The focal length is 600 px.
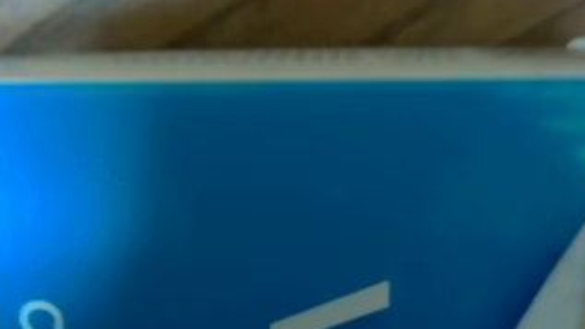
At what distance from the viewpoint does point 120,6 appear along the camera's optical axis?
0.076 meters

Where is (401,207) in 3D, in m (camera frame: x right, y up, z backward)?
(0.009, -0.004, -0.051)

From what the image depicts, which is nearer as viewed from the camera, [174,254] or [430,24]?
[174,254]

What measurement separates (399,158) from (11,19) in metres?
0.054

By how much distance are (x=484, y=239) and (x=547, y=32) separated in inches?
1.49

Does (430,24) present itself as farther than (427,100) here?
Yes

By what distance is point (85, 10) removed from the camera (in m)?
0.077

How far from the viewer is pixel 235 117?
0.162ft

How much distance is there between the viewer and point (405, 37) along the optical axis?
77 mm

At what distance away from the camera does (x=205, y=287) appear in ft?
0.175

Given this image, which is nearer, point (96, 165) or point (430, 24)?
point (96, 165)

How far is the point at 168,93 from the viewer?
0.049 meters

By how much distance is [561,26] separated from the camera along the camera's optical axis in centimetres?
7.7

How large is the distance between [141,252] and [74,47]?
3.7 cm

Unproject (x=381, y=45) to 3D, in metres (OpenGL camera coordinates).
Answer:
(0.011, 0.015, -0.078)

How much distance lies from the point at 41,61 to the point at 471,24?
5.1cm

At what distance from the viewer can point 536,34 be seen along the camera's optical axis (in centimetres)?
7.7

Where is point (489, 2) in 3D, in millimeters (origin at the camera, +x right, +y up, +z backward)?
(25, 20, -76)

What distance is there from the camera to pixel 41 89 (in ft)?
0.163
